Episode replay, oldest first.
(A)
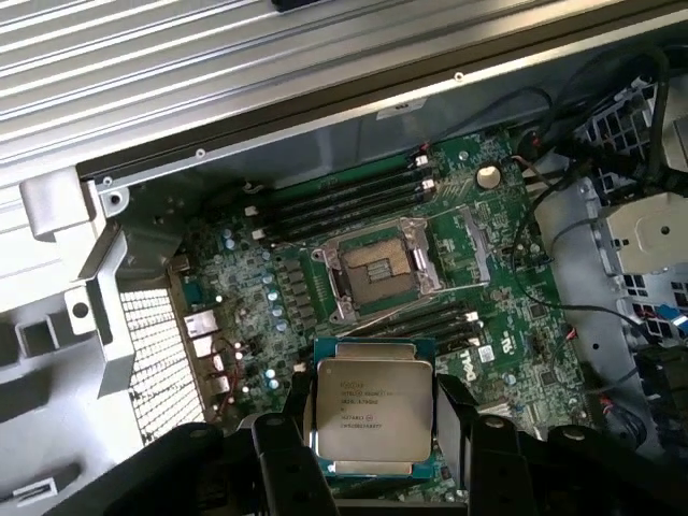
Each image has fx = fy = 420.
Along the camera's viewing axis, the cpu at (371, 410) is 139 mm out.
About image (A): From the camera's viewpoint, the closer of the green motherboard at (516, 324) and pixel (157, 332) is pixel (157, 332).
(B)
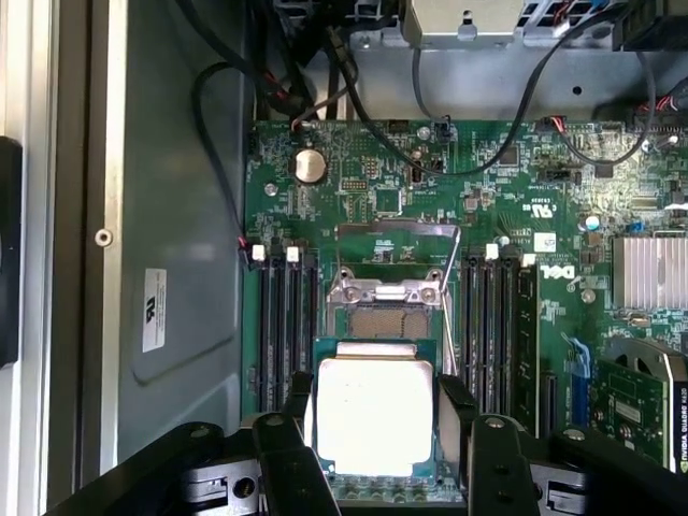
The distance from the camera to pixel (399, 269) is 264 mm.
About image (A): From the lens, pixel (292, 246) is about 370 mm away.
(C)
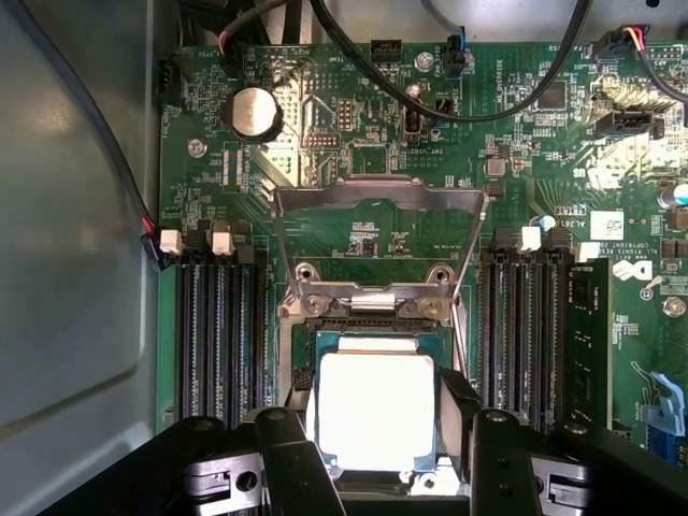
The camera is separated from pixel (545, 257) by 161 mm.
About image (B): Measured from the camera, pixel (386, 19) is 256 mm away.
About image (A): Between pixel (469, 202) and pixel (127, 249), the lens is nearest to pixel (127, 249).
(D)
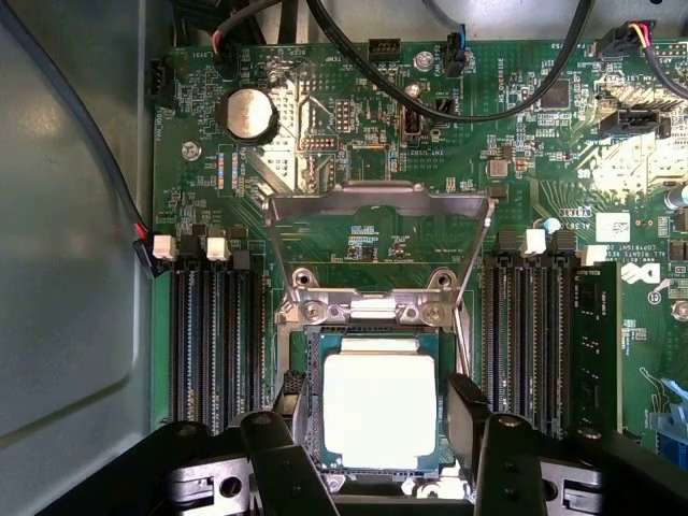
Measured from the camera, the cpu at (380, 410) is 150 mm away.
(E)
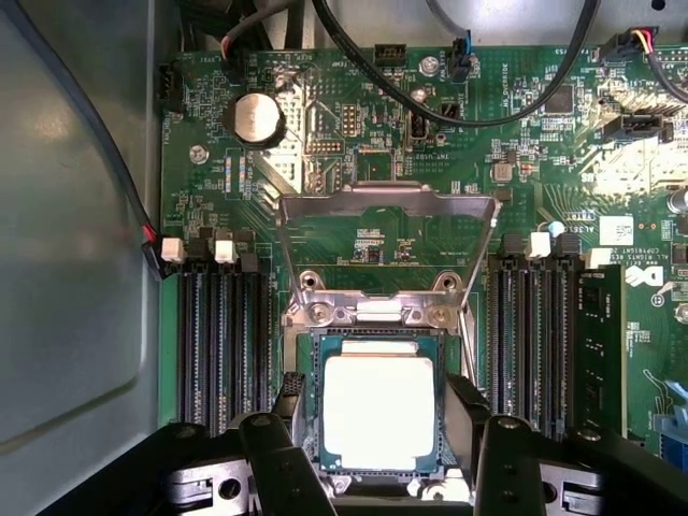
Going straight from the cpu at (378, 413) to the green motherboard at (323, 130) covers 116 mm.
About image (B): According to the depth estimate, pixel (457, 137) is 264 mm from the camera.
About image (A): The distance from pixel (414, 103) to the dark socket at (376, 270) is 150 mm.
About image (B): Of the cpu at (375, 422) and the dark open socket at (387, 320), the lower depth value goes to the cpu.
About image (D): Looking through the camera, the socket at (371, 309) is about 166 mm away.
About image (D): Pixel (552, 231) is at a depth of 159 mm.
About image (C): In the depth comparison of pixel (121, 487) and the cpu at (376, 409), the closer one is pixel (121, 487).
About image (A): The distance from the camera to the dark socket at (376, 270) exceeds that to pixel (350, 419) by 227 mm.
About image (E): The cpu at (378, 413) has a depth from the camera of 164 mm.
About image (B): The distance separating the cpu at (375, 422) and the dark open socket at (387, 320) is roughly 122 mm.
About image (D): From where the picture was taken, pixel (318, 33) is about 188 mm away.
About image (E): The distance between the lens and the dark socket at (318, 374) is 169 mm.
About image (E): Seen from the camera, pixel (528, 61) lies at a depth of 172 mm.
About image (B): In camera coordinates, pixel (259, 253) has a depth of 249 mm.
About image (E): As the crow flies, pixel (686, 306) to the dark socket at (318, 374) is 149 mm.
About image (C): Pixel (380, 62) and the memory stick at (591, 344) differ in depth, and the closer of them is the memory stick at (591, 344).
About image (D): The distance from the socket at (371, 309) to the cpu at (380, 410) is 37 mm.
